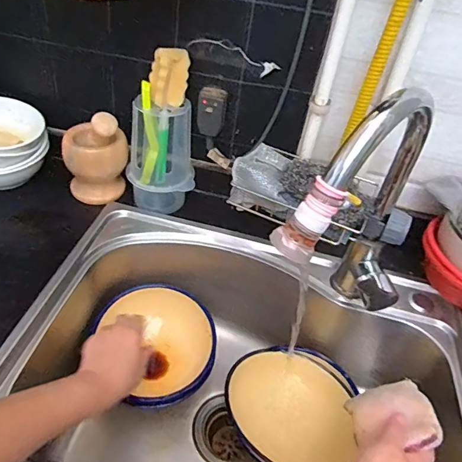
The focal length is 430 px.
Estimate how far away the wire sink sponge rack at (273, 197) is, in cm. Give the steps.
Edges: (230, 169), (365, 218)
Actual size ≈ 18.8 cm
Size in pixels = sqrt((365 - 230)^2 + (218 - 169)^2) = 144 px
Distance = focal length * actual size / size in pixels = 430 * 18.8 / 144 = 56.1 cm
